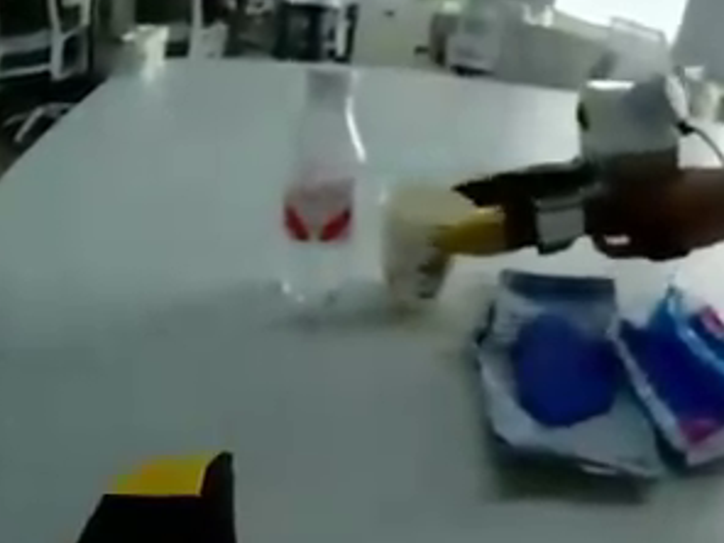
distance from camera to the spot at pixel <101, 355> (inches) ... 12.9
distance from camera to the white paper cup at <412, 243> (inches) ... 14.4
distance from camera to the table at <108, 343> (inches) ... 13.3
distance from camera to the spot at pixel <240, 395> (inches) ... 12.5
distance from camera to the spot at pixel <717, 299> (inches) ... 17.7
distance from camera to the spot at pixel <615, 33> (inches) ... 80.9
